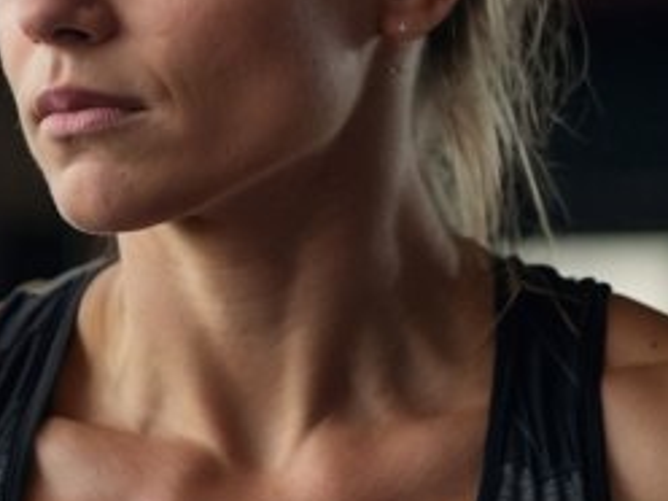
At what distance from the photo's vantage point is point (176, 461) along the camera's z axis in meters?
2.33

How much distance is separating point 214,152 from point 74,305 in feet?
0.95

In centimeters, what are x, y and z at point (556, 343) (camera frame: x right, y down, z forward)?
(11, 5, 233)

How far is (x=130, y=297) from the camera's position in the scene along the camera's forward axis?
2.37 meters

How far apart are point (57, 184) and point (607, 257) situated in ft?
34.6

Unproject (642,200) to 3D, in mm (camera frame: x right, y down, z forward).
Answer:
(878, -142, 12869)

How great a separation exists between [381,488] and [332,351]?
108 mm

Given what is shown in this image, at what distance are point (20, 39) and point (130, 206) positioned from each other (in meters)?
0.10

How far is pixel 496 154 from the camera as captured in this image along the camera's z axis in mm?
2621

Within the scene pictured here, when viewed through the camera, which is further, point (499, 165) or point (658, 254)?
point (658, 254)

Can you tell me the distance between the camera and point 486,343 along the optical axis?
93.1 inches

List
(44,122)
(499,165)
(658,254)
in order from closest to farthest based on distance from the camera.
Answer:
(44,122) → (499,165) → (658,254)

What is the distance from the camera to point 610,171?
13210 millimetres

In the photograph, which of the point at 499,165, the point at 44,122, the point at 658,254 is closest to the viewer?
the point at 44,122

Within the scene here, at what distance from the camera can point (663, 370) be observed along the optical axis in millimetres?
2267

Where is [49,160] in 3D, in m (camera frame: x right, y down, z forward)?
(-0.14, -0.04, 2.19)

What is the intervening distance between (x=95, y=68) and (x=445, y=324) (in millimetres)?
314

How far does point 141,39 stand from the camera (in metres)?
2.16

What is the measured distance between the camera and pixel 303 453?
2.33 m

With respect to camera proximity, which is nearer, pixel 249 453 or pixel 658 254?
pixel 249 453

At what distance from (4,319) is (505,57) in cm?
34

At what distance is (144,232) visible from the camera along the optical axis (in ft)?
7.68
